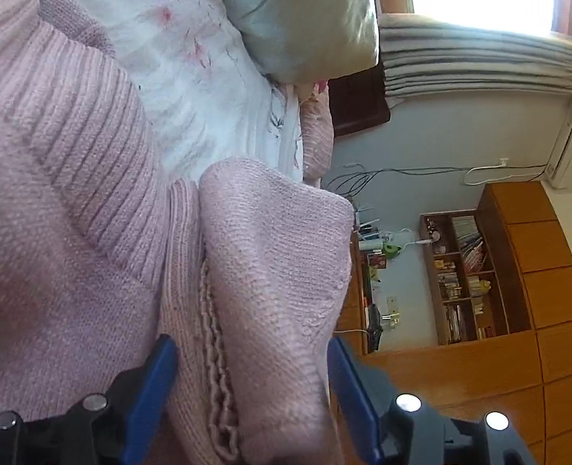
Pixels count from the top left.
Query: Report the depth value at the bed at (193, 76).
Options: 46 cm | 26 cm
Result: 26 cm
Query: Looking at this photo, what's the depth of the surface at (106, 198)?
Options: 40 cm | 10 cm | 16 cm | 25 cm
Result: 10 cm
Query: What depth does the camera see the wooden bookshelf at (465, 275) at?
Options: 562 cm | 364 cm | 235 cm | 870 cm
Result: 235 cm
Query: I need to know which is nearer the camera, the pillow at (303, 8) or the surface at (441, 262).
Options: the surface at (441, 262) | the pillow at (303, 8)
Result: the pillow at (303, 8)
Query: Estimate how far from the lens the surface at (164, 70) is.
Options: 21 cm | 36 cm
Result: 21 cm
Query: If I drew a straight line from the wooden bookshelf at (465, 275) to the pillow at (303, 8), how long would it be?
Options: 392 cm | 249 cm
Result: 249 cm
Query: Let me know the depth of the surface at (389, 261).
Options: 580 cm | 66 cm | 281 cm | 136 cm
Result: 281 cm
Query: Which would the camera see as farther away: the surface at (439, 15) or the surface at (63, 176)?
Options: the surface at (63, 176) | the surface at (439, 15)
Result: the surface at (439, 15)
